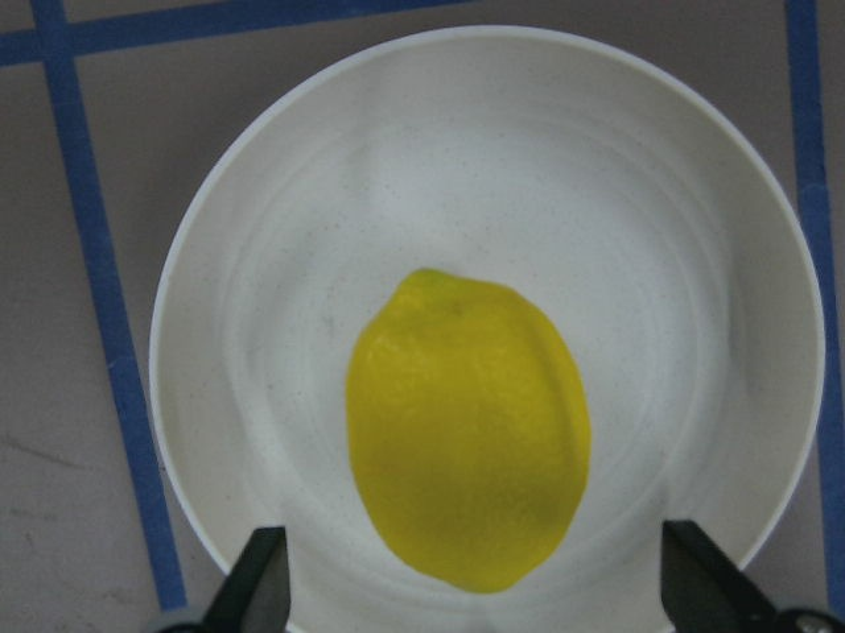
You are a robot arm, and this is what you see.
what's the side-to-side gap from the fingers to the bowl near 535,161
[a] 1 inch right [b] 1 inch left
[a] 1 inch right
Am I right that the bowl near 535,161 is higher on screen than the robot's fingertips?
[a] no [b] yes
[b] yes
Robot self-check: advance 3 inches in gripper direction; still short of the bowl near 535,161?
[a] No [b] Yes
[a] No
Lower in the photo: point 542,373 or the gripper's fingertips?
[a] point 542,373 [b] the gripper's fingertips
[b] the gripper's fingertips
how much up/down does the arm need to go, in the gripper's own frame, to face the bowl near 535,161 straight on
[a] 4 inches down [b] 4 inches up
[b] 4 inches up
